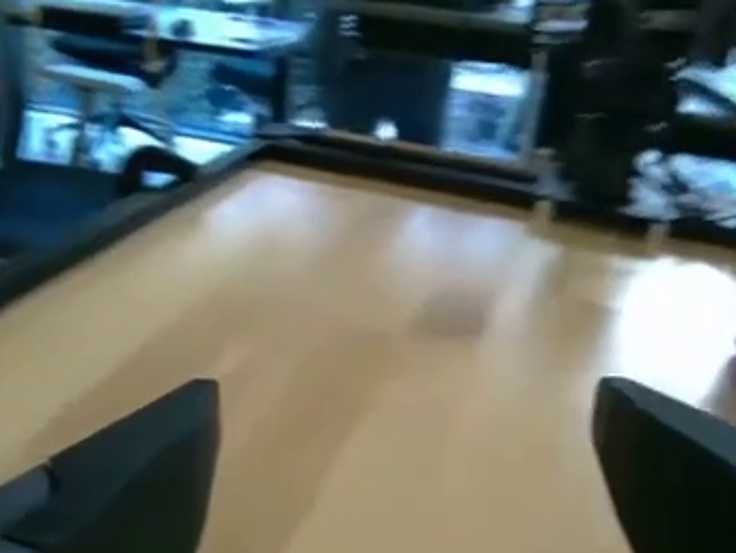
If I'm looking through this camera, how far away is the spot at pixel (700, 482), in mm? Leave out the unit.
81
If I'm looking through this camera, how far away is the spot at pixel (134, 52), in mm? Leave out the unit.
2236
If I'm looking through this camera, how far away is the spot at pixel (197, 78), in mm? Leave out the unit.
2529
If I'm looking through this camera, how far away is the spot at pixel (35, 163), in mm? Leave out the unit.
1827
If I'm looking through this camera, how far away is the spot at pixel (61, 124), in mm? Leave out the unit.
2037
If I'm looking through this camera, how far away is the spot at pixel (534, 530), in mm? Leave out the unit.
319
